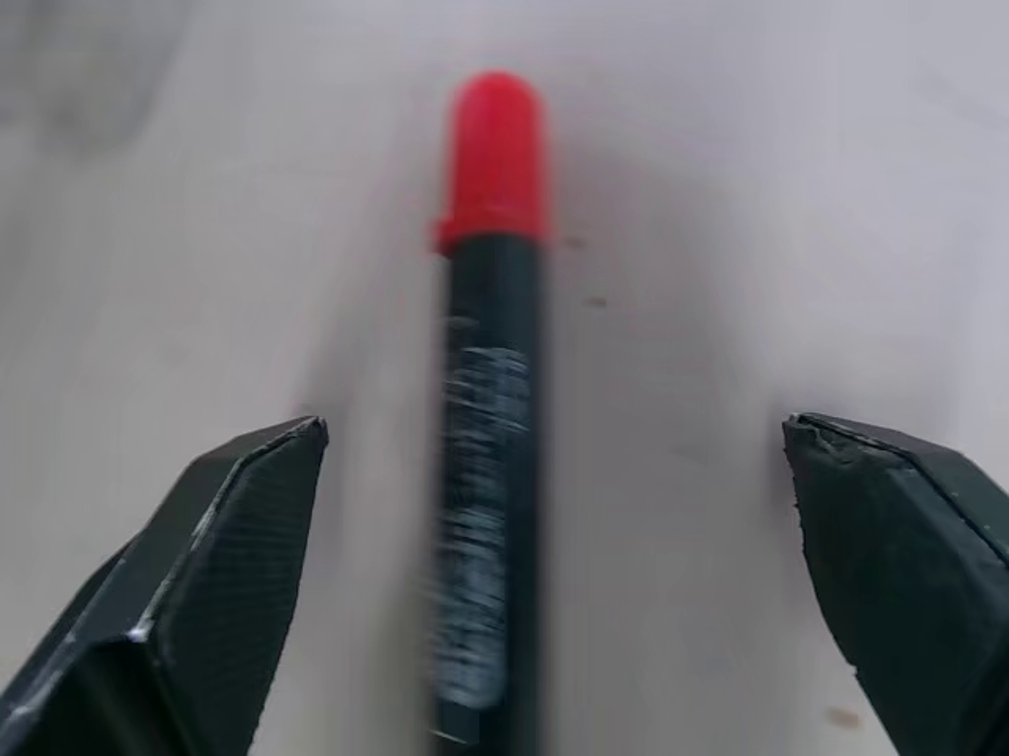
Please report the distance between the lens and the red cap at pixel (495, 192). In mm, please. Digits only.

102

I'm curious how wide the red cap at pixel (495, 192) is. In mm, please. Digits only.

16

